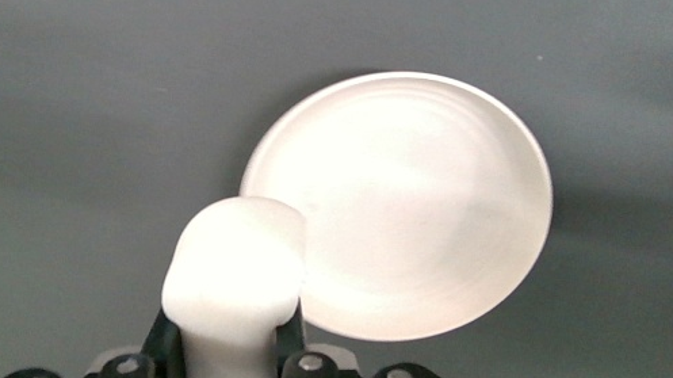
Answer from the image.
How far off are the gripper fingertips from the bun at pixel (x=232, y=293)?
Approx. 3.7 centimetres

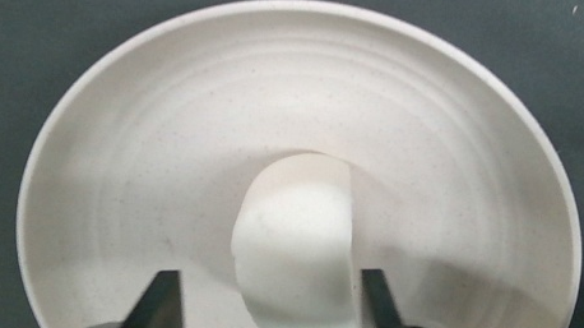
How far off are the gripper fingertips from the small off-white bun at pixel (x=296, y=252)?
Approx. 2.7 centimetres

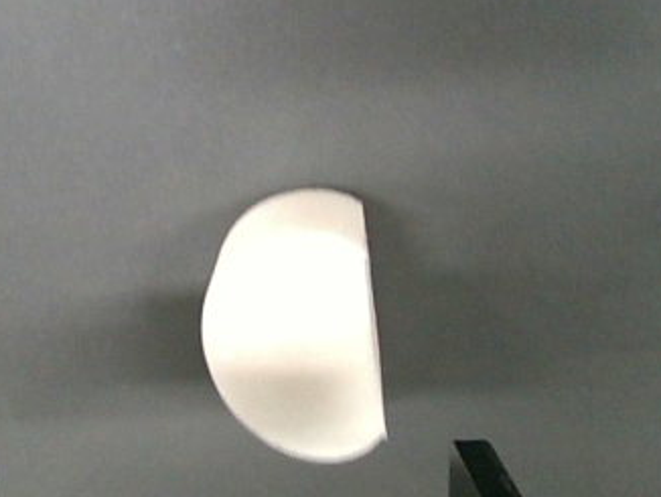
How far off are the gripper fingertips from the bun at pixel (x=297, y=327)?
Approx. 4.4 centimetres

